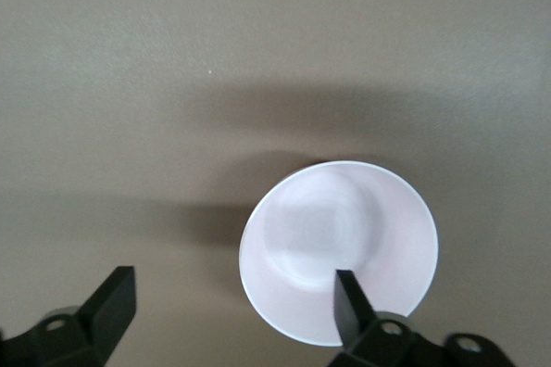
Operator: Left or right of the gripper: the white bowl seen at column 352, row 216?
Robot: Hmm, right.
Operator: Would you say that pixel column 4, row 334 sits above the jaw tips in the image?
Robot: No.
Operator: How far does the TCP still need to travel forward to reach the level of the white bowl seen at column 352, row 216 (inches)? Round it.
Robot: Something like 4 inches.
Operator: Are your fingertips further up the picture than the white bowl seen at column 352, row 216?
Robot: No.
